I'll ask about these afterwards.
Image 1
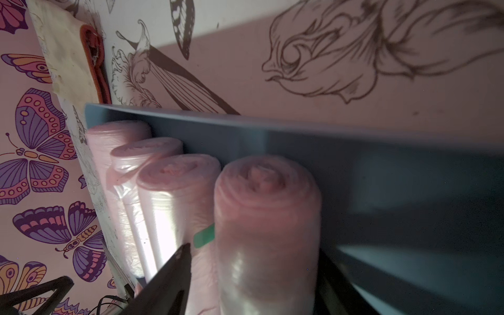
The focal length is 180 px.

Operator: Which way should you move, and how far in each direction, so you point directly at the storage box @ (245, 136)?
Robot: Left: 0.2 cm and up: 5.1 cm.
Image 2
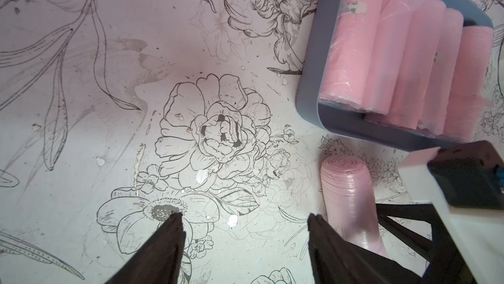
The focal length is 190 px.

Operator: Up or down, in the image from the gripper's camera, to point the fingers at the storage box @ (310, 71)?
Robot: Up.
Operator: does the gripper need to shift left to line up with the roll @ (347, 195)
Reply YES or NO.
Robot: NO.
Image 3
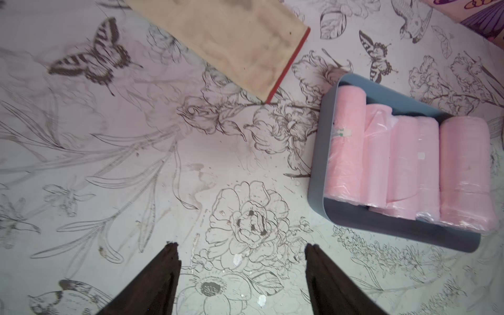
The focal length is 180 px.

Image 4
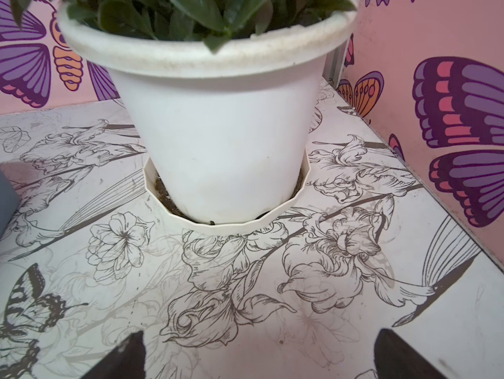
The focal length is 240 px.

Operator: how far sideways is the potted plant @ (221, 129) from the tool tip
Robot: Left: 2.3 cm.
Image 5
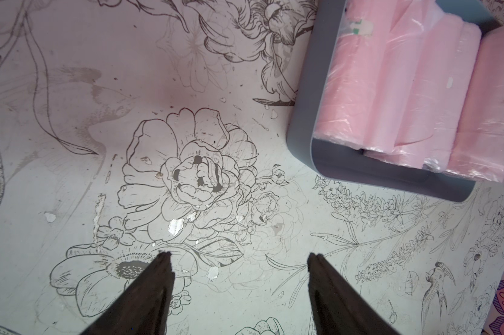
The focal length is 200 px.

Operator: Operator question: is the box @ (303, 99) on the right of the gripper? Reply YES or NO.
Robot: YES.
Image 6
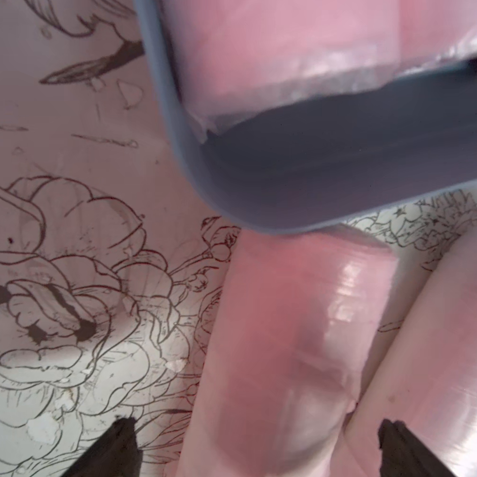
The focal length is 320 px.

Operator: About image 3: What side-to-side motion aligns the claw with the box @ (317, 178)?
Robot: Right: 9.3 cm.
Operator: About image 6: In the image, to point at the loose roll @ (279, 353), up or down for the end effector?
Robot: Up.
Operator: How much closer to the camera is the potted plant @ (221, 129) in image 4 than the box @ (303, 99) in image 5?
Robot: 3.5 cm.
